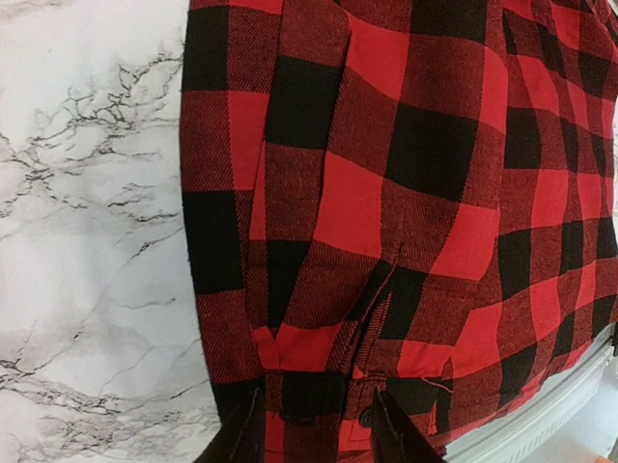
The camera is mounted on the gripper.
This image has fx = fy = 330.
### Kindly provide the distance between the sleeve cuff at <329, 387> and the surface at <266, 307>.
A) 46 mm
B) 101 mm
A)

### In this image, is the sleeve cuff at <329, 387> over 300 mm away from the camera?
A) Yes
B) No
B)

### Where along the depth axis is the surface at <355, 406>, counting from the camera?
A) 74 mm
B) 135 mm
B)

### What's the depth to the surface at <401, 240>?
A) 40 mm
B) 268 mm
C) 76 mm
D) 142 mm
D)

